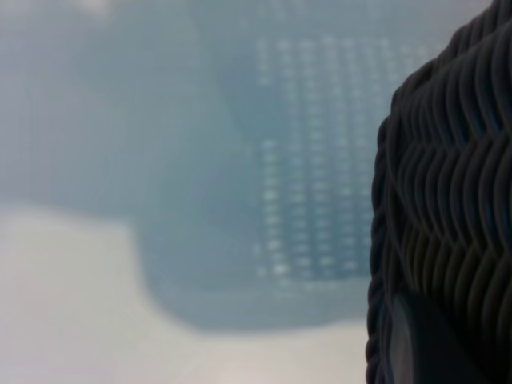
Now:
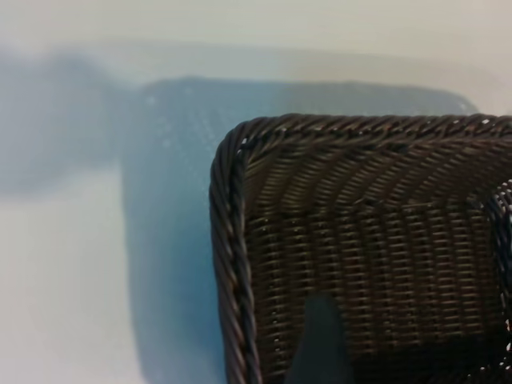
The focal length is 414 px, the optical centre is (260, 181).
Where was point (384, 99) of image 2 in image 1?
out of view
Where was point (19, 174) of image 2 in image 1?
out of view
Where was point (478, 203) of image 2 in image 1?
out of view
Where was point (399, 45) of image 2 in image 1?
out of view
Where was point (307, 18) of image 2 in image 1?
out of view
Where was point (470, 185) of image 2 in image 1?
out of view
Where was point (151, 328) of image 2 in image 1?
[259, 186]
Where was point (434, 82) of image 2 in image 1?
out of view
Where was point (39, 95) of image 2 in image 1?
out of view
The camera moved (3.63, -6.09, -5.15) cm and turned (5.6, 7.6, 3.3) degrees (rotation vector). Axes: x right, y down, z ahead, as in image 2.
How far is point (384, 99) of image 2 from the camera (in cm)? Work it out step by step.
Same point in image 1: out of view, so can't triangulate
Estimated depth: about 32.2 cm
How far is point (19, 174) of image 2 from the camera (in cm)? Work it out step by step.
Same point in image 1: out of view, so can't triangulate
Estimated depth: about 22.0 cm
